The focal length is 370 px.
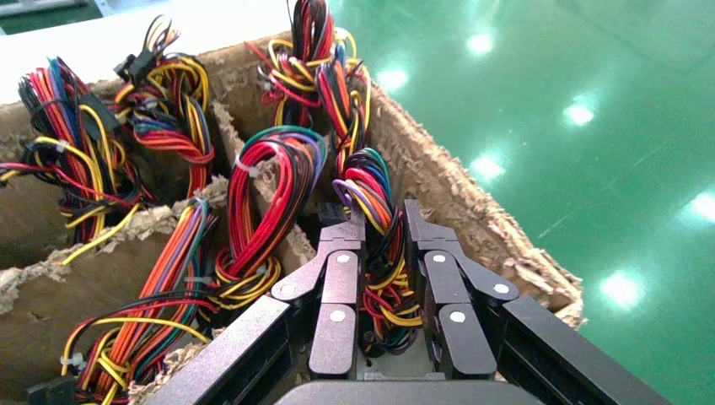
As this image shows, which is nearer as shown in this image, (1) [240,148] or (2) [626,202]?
(1) [240,148]

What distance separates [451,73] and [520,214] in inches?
30.05

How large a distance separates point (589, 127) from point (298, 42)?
1.607 meters

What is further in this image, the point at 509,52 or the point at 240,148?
the point at 509,52

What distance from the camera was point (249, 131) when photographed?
0.284m

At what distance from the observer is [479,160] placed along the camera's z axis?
54.04 inches

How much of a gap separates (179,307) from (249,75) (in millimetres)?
164

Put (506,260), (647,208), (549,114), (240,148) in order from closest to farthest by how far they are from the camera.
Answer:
(506,260)
(240,148)
(647,208)
(549,114)

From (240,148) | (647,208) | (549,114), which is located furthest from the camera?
(549,114)

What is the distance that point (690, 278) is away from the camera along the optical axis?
3.657 ft

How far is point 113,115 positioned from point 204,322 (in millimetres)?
129

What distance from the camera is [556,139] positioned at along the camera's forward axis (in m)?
1.439

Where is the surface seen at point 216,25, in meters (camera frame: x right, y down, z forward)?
(-0.287, -0.361, 0.728)

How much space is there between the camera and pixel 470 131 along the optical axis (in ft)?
4.784

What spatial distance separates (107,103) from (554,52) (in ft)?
6.641

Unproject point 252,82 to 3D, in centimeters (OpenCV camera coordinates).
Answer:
(-7.8, -9.0, 26.7)

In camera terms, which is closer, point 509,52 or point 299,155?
point 299,155

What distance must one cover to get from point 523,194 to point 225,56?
48.48 inches

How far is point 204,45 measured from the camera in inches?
26.60

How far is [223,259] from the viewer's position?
0.222 meters

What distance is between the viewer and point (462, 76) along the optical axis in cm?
164.6

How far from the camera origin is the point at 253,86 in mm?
268

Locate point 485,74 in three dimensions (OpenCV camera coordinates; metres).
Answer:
(0.568, -0.598, 1.662)
